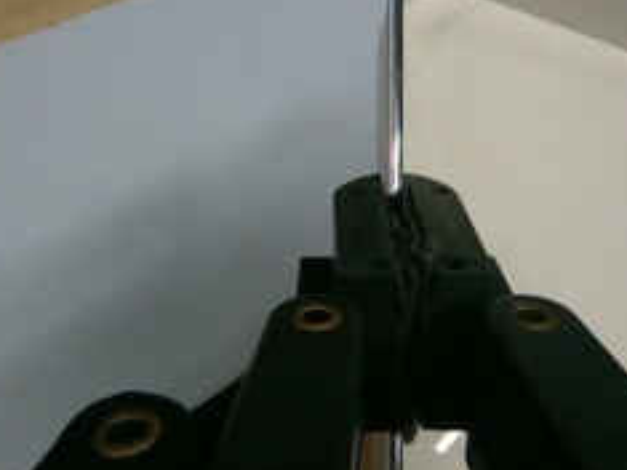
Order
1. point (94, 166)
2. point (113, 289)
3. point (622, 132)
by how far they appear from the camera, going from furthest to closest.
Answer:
1. point (94, 166)
2. point (113, 289)
3. point (622, 132)

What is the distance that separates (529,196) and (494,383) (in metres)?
0.13

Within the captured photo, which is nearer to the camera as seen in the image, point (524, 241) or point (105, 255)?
point (524, 241)

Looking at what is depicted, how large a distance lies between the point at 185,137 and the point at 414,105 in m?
0.18

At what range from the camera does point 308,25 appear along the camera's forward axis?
1.260 feet

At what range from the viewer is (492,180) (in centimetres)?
18.2

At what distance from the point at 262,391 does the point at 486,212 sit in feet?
0.44

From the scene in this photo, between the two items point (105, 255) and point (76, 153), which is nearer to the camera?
point (105, 255)

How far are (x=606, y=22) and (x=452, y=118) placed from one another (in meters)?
0.08

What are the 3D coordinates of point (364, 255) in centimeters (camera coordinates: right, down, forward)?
(0.8, 0.3, 8.8)

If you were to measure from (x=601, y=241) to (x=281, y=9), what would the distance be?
0.900 ft

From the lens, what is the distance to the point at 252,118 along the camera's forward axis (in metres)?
0.34

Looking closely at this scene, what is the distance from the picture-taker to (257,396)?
0.06m

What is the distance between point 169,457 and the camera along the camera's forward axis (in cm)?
5.7

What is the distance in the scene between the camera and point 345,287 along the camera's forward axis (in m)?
0.08

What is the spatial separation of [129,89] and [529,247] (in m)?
0.24

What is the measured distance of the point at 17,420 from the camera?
245 mm

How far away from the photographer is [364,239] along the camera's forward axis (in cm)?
9.3

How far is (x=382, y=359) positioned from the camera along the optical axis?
82 millimetres

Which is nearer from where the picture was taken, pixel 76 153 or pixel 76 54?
pixel 76 153

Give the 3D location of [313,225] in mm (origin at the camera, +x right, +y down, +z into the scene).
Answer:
(0, -5, 315)

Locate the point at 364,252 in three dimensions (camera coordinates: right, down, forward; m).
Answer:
(0.008, 0.003, 0.089)

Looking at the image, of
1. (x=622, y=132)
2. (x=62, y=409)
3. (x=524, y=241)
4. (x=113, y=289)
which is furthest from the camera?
(x=113, y=289)
